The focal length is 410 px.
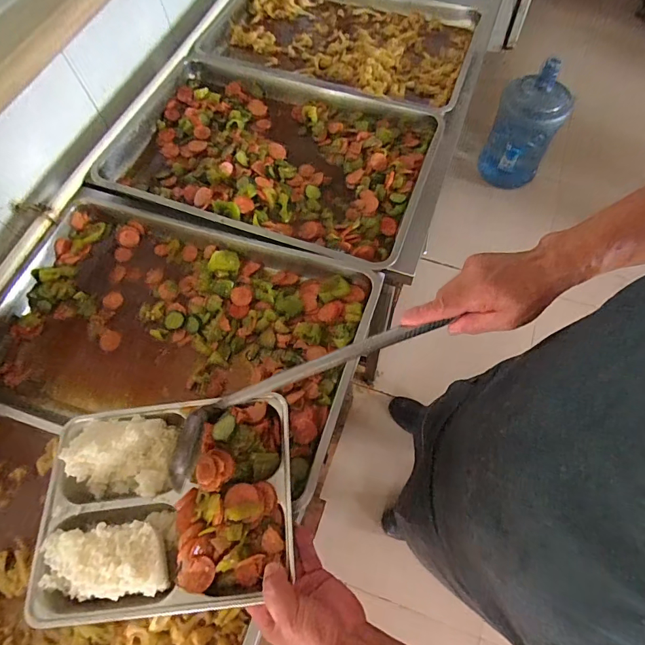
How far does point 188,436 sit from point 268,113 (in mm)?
752

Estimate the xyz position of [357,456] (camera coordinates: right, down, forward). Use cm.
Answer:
(12.3, 45.9, 135.9)

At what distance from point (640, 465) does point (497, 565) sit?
0.527ft

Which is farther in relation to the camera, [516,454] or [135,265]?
[135,265]

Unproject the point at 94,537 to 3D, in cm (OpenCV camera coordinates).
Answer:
(-24.0, 22.9, 43.4)

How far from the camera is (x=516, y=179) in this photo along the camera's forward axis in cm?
190.6

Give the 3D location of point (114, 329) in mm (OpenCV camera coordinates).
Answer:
(-353, 14, 712)

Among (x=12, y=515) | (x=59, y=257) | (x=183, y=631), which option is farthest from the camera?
(x=59, y=257)

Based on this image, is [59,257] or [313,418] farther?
[59,257]

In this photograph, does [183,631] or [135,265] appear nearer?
[183,631]

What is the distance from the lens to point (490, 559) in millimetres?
316

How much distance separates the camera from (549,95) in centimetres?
153.5

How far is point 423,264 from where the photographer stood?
1666 millimetres

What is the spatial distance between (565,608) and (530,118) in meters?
1.777

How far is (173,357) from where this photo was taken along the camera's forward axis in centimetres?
68.8

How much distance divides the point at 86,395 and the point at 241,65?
0.784m

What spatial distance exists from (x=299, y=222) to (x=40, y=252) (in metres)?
0.473

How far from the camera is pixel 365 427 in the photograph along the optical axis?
140.5 centimetres

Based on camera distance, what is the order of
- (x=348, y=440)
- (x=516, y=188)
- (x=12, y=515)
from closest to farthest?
1. (x=12, y=515)
2. (x=348, y=440)
3. (x=516, y=188)

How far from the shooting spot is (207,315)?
0.693 meters

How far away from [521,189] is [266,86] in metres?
1.485

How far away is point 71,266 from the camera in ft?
2.490

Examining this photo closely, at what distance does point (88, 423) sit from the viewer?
1.693ft
